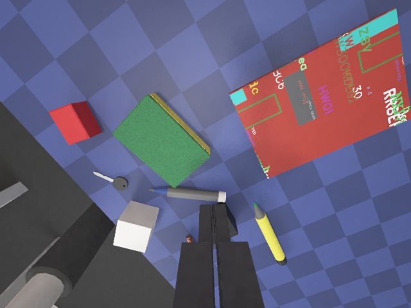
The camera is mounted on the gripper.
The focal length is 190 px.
Tell me the distance between the camera and the cube at column 135, row 226. Measure in inches.
~11.0 inches

Checking: how far is the key at column 115, row 181 from my camera right now in inches?
~12.1 inches

What's the z-distance of the point at column 362, row 250 from the camera in inches?
~13.9 inches

